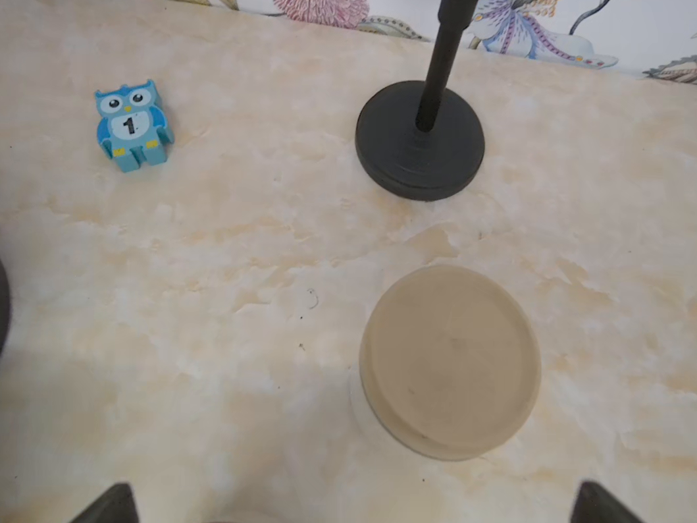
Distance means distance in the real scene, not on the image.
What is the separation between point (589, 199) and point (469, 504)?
0.257m

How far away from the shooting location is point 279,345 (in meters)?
0.311

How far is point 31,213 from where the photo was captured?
0.341 meters

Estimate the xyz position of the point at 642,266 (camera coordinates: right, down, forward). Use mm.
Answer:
(241, 3, 358)

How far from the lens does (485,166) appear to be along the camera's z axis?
388 millimetres

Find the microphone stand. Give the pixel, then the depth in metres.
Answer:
[420,141], 0.375 metres

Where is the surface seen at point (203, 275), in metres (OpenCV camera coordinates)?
(-0.108, 0.009, 0.328)

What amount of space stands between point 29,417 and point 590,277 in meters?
0.410

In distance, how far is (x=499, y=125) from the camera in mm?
407

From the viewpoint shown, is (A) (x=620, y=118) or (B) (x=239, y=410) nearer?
(B) (x=239, y=410)

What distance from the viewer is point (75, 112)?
0.381 meters

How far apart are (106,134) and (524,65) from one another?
388mm

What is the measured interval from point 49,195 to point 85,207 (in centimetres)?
3.1

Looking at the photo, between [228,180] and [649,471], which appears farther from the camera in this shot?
[228,180]

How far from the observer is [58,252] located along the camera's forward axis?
12.95 inches

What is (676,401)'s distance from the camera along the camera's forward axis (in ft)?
1.028

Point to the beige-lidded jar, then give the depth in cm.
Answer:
(451, 361), 20.0 cm

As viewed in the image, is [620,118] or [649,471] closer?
[649,471]

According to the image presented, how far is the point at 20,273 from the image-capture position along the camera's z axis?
32.1 cm
